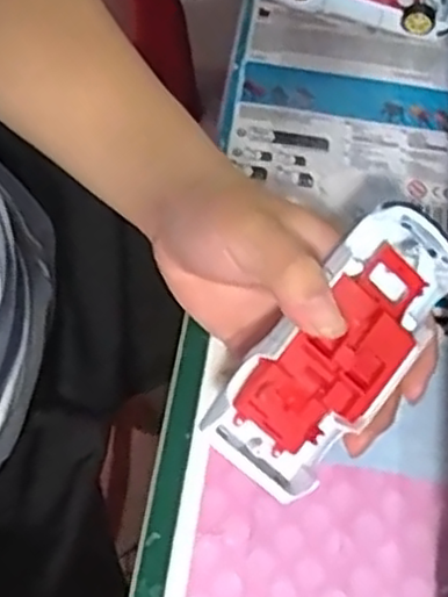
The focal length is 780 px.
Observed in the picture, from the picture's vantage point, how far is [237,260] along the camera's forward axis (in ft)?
1.079

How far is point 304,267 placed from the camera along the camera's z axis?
311 millimetres

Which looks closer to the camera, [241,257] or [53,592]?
[241,257]

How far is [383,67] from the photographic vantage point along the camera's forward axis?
0.479 metres

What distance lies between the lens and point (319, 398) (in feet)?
1.106

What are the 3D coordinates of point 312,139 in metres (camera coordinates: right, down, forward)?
(0.052, -0.093, 0.451)

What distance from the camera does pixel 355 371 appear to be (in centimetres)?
33.1

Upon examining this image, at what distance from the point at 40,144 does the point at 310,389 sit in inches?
7.94

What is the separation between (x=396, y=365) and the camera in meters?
0.335

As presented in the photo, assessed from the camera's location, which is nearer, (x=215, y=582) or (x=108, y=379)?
(x=215, y=582)

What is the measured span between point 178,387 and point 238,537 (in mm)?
76

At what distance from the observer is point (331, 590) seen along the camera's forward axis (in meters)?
0.355

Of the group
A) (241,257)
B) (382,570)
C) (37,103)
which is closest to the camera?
(241,257)

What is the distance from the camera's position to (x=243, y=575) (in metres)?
0.357

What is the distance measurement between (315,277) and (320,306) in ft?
0.043

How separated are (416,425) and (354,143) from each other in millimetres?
167

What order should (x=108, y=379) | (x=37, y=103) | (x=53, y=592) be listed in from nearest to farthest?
(x=37, y=103), (x=53, y=592), (x=108, y=379)

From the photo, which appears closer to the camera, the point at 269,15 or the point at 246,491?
the point at 246,491

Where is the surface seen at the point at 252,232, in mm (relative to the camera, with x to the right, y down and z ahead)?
(12, -28, 328)

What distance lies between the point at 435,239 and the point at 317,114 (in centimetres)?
14.9

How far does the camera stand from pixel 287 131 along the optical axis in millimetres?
454

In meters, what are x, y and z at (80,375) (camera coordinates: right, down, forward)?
(-0.094, 0.050, 0.523)

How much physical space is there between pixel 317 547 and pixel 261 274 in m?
0.132
